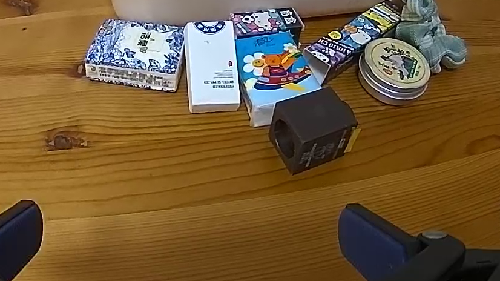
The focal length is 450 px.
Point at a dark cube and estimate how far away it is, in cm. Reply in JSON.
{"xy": [313, 136], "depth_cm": 23.8}
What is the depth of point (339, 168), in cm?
26.1
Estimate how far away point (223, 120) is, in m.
0.285
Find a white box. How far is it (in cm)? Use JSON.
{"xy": [211, 66], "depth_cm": 28.5}
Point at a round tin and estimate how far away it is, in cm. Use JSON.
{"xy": [396, 69], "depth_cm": 29.2}
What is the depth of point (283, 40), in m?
0.307
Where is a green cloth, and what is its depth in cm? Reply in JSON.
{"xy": [428, 21], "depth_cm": 30.9}
